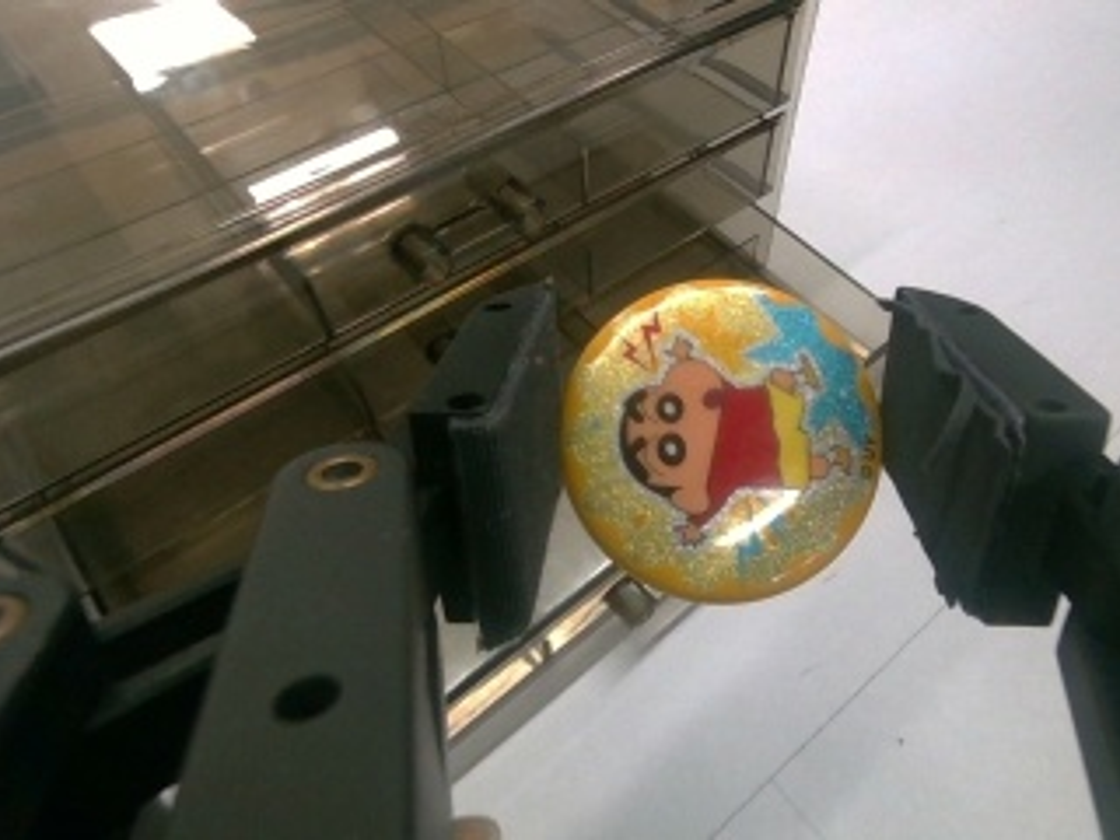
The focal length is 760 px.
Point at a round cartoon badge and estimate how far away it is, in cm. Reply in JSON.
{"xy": [719, 404], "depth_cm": 10.5}
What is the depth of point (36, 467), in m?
0.137
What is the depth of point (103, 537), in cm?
15.7
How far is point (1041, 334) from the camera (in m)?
0.275
